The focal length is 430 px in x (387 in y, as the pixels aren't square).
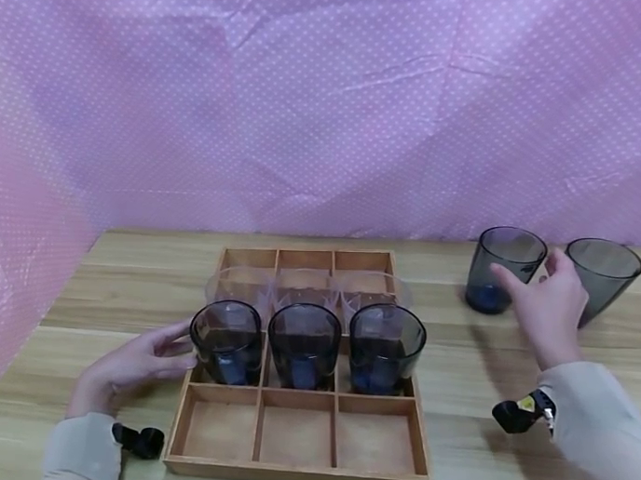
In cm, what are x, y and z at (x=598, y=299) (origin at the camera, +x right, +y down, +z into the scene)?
(32.1, 7.8, 54.7)

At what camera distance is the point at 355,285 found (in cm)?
60.4

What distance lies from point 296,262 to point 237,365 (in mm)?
231

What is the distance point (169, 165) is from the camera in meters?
0.644

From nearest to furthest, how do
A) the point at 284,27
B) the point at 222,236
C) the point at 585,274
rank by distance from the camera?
the point at 284,27, the point at 585,274, the point at 222,236

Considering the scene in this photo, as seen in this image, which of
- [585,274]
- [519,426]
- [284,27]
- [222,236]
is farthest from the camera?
[222,236]

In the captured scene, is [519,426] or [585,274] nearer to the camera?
[519,426]

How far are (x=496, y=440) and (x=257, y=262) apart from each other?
15.32 inches

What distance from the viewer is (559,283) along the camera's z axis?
471mm

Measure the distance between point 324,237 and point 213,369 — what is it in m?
0.341

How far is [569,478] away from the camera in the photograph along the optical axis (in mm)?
456

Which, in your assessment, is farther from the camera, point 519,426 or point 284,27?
point 284,27

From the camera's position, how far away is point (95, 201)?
0.698 metres

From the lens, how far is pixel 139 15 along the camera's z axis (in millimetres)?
478

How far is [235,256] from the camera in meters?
0.669

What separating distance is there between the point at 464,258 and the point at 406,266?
102 mm

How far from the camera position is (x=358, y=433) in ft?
1.593

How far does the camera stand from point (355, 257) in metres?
0.662

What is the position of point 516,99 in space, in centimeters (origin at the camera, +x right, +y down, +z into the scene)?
(22.0, -17.8, 52.7)

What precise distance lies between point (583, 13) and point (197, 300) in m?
0.569

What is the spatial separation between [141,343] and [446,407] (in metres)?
0.360

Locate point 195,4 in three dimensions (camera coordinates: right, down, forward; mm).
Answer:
(-139, -291, 473)
